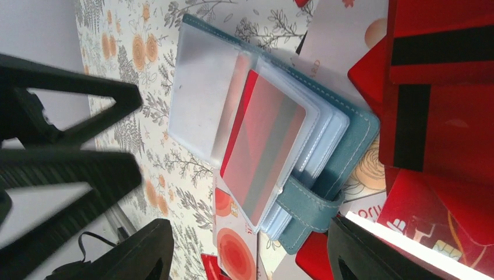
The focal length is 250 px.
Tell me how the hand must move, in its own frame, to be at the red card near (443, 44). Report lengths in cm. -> 6.8cm right, then 6.5cm up, then 2.6cm forward
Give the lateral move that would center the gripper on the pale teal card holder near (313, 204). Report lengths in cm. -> 3.0cm right
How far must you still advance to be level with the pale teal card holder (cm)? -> 3.0cm
